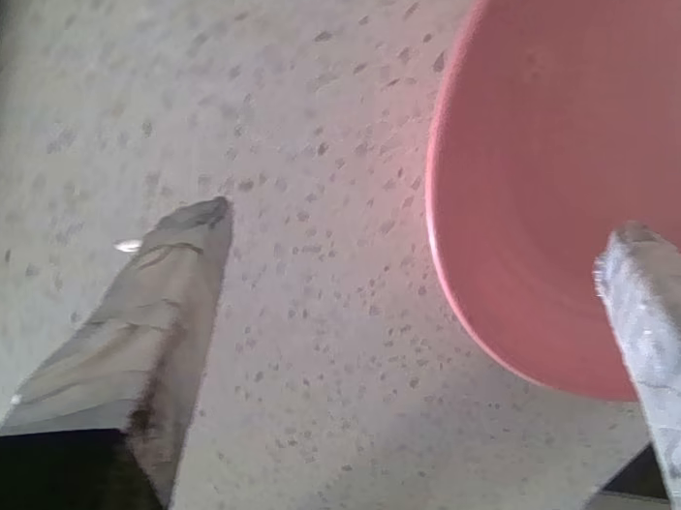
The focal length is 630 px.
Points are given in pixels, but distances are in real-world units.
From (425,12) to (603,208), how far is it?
8.5cm

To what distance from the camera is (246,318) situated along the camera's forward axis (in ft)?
0.655

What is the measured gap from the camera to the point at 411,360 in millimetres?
224

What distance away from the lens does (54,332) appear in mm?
189

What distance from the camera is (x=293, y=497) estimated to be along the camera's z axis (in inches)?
10.22

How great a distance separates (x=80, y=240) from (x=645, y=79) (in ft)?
0.531

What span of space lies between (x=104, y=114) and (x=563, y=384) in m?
0.157

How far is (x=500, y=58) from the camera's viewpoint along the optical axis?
151mm

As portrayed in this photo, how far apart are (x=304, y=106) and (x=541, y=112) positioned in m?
0.064

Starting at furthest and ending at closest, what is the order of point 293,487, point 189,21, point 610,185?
1. point 293,487
2. point 610,185
3. point 189,21

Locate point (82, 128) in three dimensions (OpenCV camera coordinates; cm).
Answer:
(-6.3, -3.1, 15.6)

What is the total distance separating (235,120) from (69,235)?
0.184 feet

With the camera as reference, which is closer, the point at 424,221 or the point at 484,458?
the point at 424,221

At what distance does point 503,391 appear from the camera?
245mm

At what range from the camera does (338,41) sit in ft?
0.506

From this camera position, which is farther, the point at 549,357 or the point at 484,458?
the point at 484,458

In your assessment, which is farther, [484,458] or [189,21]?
[484,458]

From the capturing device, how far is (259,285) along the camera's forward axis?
0.193 m

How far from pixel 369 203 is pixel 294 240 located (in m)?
0.024

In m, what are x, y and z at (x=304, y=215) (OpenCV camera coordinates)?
(-0.010, -0.011, 0.181)

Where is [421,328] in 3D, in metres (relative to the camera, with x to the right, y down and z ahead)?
(0.028, 0.025, 0.216)

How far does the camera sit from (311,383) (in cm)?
22.2

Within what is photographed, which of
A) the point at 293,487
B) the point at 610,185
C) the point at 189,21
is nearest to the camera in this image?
the point at 189,21
